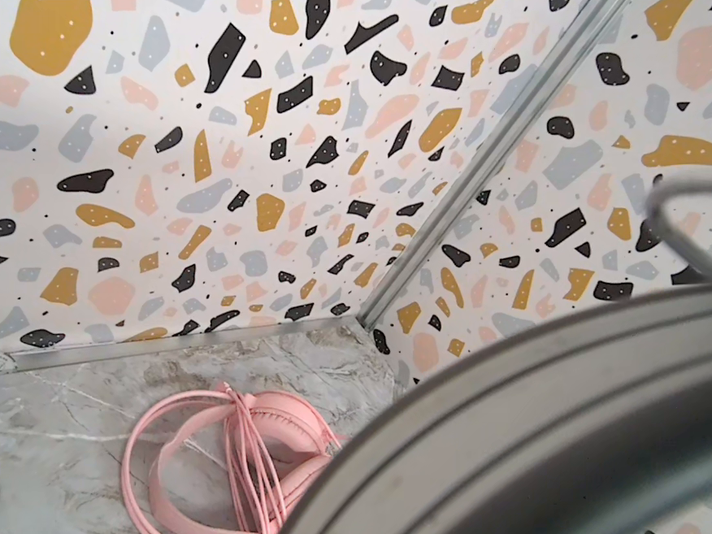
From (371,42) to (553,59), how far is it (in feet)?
1.054

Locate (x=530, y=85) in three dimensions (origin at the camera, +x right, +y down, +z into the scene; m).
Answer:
(0.225, -0.225, 0.818)

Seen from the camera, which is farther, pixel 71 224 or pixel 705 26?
pixel 705 26

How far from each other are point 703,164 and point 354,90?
1.391 ft

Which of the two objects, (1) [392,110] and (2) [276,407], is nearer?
(2) [276,407]

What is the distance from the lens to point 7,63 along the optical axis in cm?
37.2

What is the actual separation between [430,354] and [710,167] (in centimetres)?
43.3

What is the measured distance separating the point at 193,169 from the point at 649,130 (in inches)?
22.26

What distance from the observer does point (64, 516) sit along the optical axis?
44.8cm

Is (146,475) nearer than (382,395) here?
Yes

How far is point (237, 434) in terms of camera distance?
1.868 ft

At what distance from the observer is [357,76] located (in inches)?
23.96

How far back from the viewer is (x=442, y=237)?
92.5 centimetres

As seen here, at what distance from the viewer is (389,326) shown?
3.252 feet

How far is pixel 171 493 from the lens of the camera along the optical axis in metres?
0.527

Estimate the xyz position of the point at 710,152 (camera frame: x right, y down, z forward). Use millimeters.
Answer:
(399, -119, 730)

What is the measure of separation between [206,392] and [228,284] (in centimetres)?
17.1

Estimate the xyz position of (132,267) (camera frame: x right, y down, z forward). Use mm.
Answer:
(-255, 2, 584)

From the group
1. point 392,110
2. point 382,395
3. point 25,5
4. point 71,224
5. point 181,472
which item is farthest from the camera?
point 382,395

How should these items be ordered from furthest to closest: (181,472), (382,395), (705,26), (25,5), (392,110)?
(382,395)
(705,26)
(392,110)
(181,472)
(25,5)

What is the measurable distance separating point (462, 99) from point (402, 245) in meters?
0.251

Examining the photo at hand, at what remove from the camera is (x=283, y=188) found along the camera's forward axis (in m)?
0.654

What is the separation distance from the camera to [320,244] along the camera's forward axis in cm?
78.0
